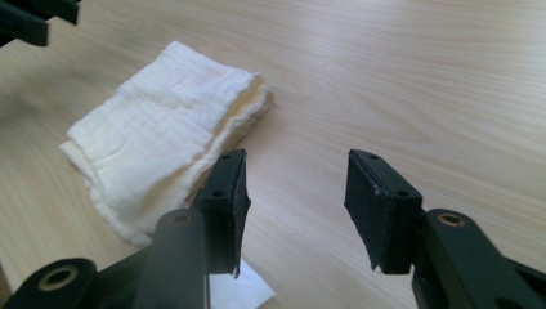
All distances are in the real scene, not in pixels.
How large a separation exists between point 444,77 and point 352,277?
16.7 cm

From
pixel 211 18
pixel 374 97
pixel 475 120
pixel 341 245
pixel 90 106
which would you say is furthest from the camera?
pixel 211 18

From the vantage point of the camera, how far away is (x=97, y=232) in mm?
196

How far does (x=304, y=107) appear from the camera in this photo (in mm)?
225

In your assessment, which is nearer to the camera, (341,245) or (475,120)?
(341,245)

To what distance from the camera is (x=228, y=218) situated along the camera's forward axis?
2.89 inches

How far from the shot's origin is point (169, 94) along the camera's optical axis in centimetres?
22.9

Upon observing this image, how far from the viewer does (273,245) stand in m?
0.163

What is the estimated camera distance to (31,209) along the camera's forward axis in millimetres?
223

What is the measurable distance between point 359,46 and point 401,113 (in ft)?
0.293

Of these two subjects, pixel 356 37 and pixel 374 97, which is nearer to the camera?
pixel 374 97

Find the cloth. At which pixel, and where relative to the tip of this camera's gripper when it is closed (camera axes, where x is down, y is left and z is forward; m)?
[160, 138], offset (-0.018, 0.094, 0.099)

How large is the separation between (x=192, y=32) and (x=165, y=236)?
33.1 cm

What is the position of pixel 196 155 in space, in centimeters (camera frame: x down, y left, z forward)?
(0.1, 5.2, 19.2)

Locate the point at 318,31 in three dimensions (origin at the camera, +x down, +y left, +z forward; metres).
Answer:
(-0.125, -0.047, 0.285)

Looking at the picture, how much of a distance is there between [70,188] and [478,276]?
27.0 centimetres

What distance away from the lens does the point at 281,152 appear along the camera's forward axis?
0.203m

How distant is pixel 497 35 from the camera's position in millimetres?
228
